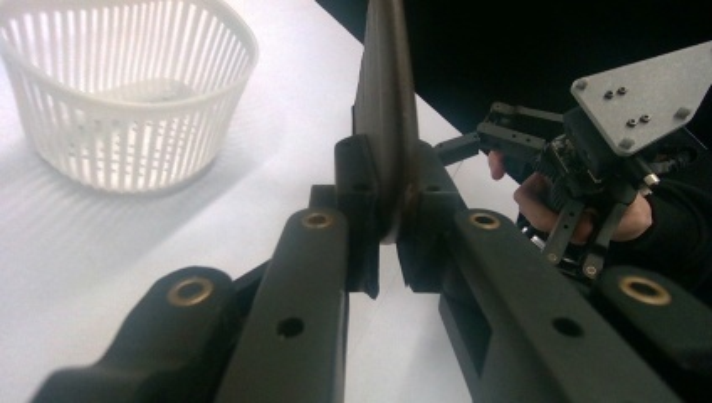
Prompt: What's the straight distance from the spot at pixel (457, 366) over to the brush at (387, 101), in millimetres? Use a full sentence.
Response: The spot at pixel (457, 366) and the brush at (387, 101) are 288 mm apart.

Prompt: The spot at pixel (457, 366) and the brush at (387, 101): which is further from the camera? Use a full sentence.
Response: Of the spot at pixel (457, 366) and the brush at (387, 101), the one with the larger depth is the spot at pixel (457, 366).

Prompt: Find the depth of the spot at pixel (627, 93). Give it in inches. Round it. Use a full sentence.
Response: From where the picture was taken, the spot at pixel (627, 93) is about 8 in away.

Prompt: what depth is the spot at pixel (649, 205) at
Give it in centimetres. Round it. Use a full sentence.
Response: The estimated depth of the spot at pixel (649, 205) from the camera is 29 cm.

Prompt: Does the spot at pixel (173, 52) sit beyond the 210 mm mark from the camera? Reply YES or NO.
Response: YES

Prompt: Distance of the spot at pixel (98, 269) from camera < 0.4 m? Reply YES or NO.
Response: YES

